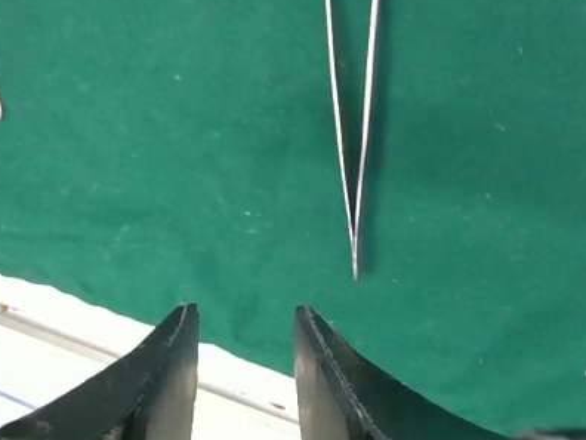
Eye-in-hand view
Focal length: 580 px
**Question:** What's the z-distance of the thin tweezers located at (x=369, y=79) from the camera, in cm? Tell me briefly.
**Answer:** Roughly 18.6 cm from the viewpoint.

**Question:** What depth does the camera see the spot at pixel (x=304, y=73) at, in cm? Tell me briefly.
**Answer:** Maybe 19.4 cm.

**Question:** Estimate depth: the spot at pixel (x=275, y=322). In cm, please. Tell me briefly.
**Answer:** I'd estimate 24.5 cm.

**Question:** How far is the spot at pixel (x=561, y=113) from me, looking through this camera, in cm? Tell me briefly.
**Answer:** It's 17.2 cm away.

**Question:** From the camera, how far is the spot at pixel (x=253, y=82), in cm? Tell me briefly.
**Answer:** That's 20.1 cm.

